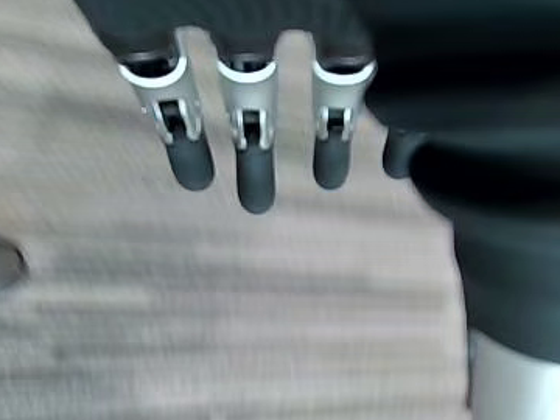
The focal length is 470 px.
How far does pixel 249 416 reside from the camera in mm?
589

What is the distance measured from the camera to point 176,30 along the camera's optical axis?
0.271ft

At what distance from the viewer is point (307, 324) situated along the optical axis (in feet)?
2.096

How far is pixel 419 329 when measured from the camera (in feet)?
2.325

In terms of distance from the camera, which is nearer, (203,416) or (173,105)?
(173,105)

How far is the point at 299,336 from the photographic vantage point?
63.2 cm

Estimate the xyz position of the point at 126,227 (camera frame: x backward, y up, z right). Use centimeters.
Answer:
(-57.0, -2.3, -18.0)

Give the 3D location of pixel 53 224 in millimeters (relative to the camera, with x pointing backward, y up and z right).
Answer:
(-541, -19, -251)

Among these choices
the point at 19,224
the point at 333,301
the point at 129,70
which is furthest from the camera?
the point at 333,301

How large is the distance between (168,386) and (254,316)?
138 millimetres

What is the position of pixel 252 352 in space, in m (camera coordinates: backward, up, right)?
(-0.604, -0.188, -0.036)

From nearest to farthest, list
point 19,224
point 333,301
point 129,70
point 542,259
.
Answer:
point 542,259, point 129,70, point 19,224, point 333,301

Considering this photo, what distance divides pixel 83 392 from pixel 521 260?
565mm

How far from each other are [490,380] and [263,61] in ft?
0.351

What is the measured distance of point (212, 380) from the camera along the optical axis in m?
0.579

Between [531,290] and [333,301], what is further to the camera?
[333,301]

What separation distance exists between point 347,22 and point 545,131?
0.032 metres

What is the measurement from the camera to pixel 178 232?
0.591 meters

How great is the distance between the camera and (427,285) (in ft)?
2.385

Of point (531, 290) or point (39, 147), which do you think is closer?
point (531, 290)

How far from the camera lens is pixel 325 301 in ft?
2.152

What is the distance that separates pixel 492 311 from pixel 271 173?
4.32 inches

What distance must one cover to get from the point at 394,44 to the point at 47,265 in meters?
0.544
